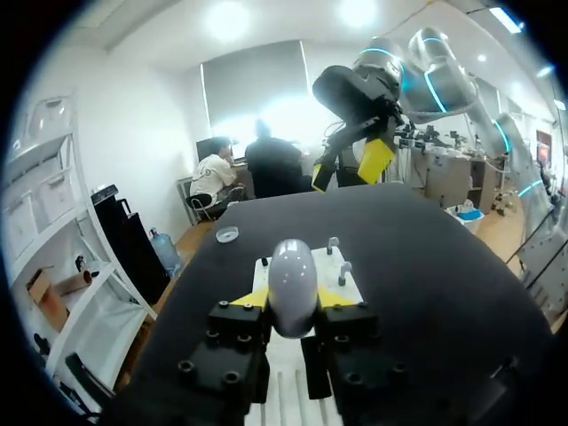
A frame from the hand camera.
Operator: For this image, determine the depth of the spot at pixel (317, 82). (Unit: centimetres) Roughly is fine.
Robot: Roughly 20 centimetres from the viewpoint.
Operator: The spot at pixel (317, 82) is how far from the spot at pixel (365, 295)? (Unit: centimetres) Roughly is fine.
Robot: That's roughly 30 centimetres.
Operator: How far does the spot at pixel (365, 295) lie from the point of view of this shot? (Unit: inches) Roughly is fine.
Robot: The depth is 9 inches.
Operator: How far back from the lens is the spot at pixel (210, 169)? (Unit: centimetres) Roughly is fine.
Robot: Estimated at 161 centimetres.
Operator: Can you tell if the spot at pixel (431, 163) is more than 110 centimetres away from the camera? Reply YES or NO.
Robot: YES
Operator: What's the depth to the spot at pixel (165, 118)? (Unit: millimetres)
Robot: 1789 millimetres.
